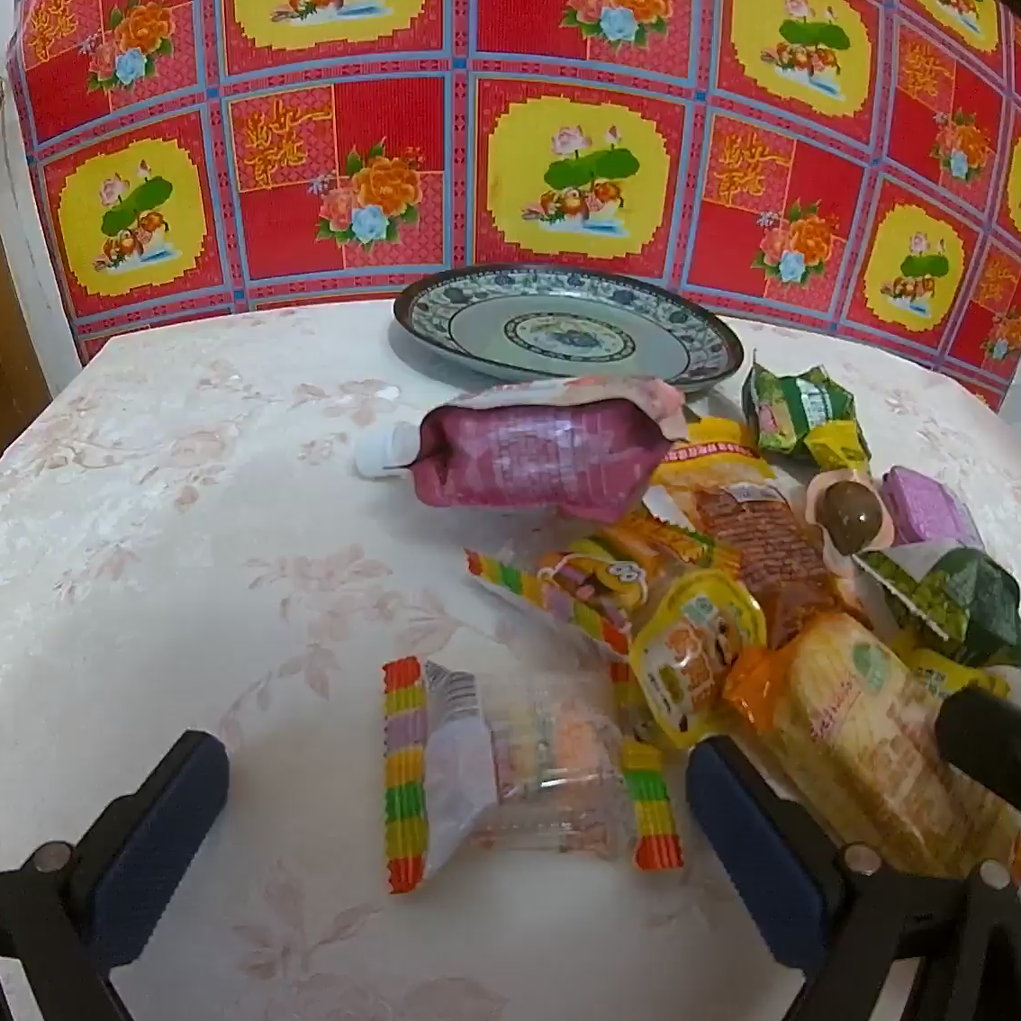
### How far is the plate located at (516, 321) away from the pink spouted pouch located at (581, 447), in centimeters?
18.9

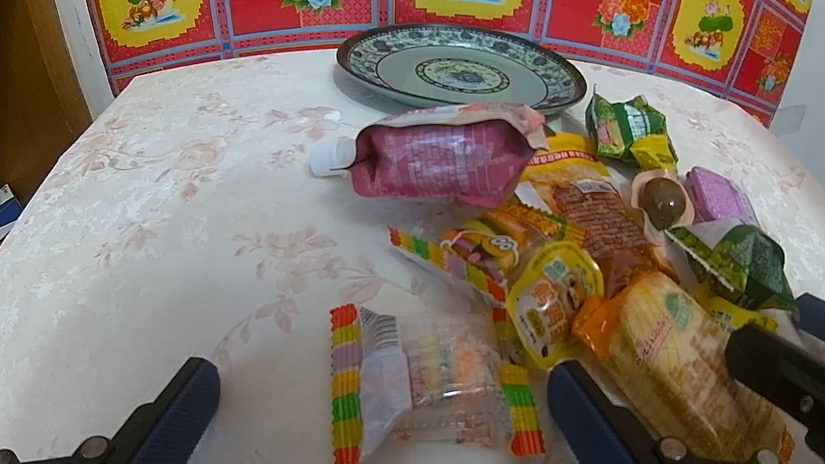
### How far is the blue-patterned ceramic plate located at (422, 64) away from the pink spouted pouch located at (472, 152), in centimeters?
18.9

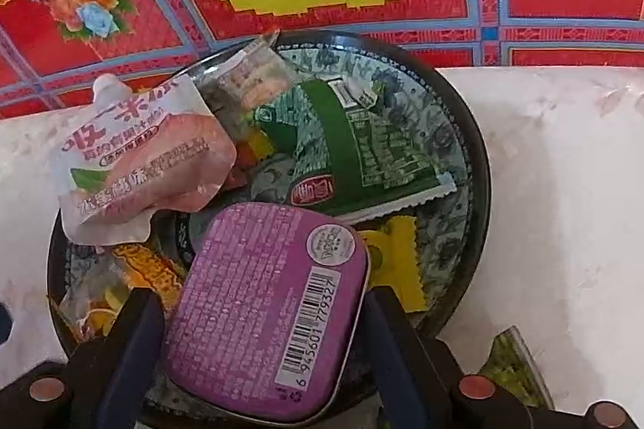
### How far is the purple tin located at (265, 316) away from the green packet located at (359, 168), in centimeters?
5.5

